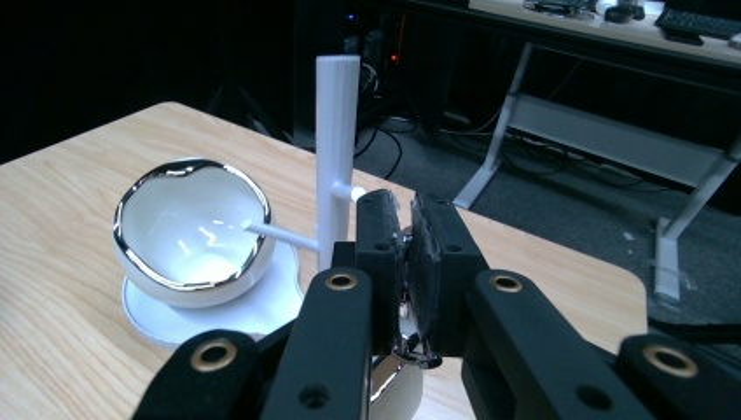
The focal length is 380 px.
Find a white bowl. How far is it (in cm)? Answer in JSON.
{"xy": [194, 259], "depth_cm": 37.6}
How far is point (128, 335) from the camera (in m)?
0.34
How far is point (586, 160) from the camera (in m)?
1.83
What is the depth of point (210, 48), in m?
1.38
